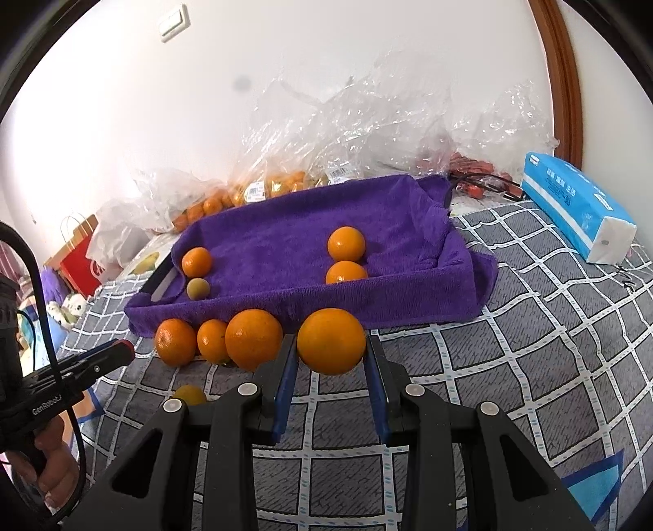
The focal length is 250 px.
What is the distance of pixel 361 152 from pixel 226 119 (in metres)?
0.324

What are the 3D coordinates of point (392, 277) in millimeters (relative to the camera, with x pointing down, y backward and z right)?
(-1, -157, 39)

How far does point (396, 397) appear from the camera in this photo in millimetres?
74

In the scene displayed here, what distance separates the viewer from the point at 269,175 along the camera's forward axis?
0.417m

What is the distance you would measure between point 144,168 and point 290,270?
2.032 ft

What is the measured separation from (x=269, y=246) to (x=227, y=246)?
0.251 feet

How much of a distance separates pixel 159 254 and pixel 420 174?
46.9cm

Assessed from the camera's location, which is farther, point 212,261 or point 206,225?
point 206,225

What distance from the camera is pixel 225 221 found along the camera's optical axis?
1.142ft

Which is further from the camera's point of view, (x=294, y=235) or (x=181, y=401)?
(x=294, y=235)

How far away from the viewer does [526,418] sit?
90 millimetres

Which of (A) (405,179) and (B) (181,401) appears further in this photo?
(A) (405,179)

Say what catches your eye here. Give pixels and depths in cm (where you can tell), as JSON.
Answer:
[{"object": "blue tissue pack", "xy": [571, 204]}, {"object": "purple towel-lined tray", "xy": [277, 245], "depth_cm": 29.2}, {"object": "grey checked cloth", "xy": [510, 368], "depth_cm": 11.7}]

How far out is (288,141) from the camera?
1.297ft

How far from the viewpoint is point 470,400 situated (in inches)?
4.46

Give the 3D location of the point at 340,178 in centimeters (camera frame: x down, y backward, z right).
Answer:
(-15.0, -35.8, 1.4)

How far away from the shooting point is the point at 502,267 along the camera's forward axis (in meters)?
0.171

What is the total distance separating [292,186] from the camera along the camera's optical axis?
403 millimetres
